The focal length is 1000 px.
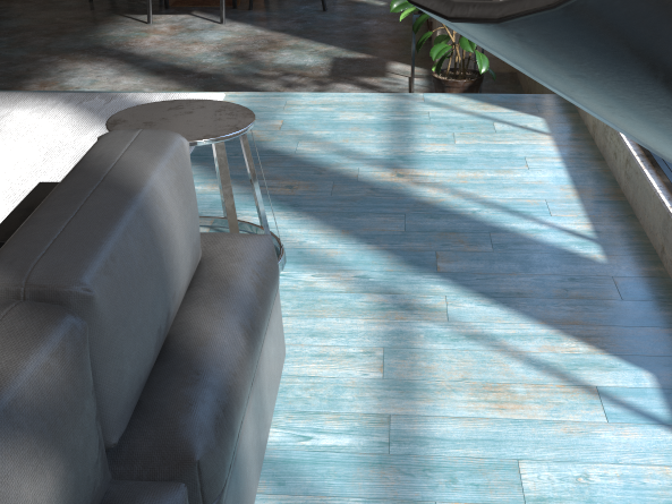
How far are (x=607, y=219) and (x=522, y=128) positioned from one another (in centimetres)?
106

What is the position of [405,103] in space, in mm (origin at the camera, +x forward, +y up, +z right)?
(4862, 717, 333)

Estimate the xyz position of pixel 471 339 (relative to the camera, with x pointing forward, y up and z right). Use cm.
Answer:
(275, -24, 37)

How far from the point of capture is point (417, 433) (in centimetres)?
235

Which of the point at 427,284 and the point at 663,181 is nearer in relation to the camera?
the point at 427,284

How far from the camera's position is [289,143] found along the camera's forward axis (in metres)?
4.32

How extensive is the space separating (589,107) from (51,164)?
13.1 feet

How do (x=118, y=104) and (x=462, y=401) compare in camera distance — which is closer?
(x=462, y=401)

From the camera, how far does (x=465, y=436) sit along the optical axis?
2.34m

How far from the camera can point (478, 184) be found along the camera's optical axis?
12.6ft

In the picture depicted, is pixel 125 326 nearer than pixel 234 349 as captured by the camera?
Yes

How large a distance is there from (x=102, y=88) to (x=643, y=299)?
482 centimetres

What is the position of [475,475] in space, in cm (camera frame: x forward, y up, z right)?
(220, -49, 30)

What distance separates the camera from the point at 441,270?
3152 millimetres

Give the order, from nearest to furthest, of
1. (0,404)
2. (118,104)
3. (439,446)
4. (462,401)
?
(0,404), (439,446), (462,401), (118,104)

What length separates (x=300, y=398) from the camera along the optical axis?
2.48m

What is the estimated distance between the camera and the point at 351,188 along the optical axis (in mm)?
3812

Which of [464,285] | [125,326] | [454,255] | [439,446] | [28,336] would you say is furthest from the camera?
[454,255]

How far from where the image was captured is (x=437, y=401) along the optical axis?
2.47 meters

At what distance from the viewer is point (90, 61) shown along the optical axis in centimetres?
762

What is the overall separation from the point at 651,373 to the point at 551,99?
256 centimetres

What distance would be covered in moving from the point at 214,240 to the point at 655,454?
1.12 m

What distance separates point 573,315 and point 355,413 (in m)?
0.80
